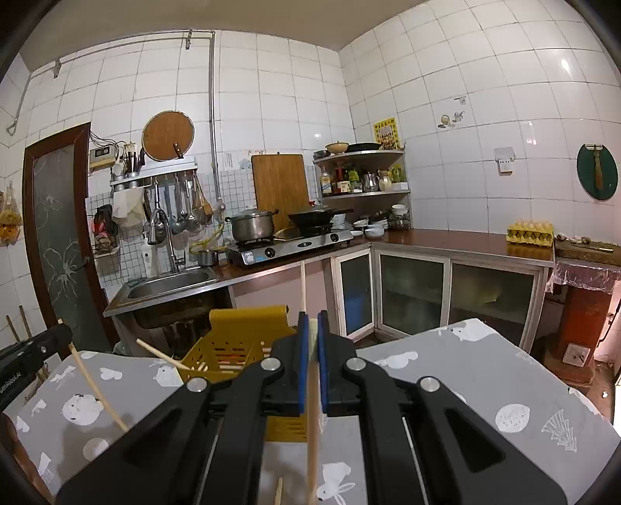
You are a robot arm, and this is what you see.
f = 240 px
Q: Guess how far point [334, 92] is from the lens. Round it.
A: about 76 in
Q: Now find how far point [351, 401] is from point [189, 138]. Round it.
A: about 67 in
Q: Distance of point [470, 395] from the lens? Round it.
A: about 10 in
